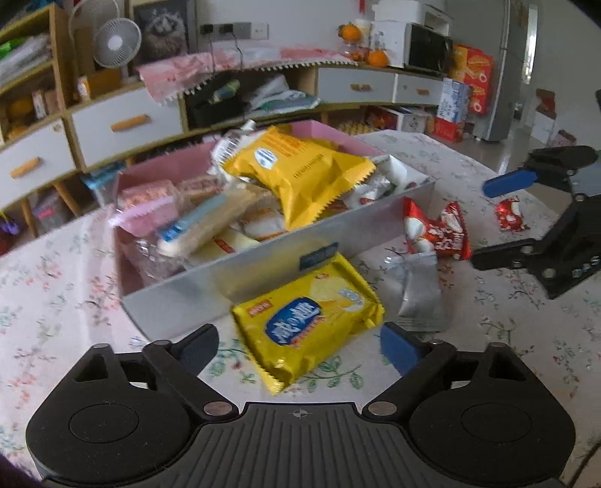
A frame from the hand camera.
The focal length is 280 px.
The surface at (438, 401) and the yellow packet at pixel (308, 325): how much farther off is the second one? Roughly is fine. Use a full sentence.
Depth-wise, the yellow packet at pixel (308, 325) exceeds the surface at (438, 401) by 9 centimeters.
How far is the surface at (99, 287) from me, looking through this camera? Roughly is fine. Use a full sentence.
Looking through the camera, the surface at (99, 287) is about 19 centimeters away.
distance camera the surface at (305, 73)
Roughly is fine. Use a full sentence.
The distance between the lens and the surface at (305, 73) is 96 centimeters.
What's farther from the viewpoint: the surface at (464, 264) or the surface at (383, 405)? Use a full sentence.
Between the surface at (464, 264) and the surface at (383, 405), the object deeper in the scene is the surface at (464, 264).
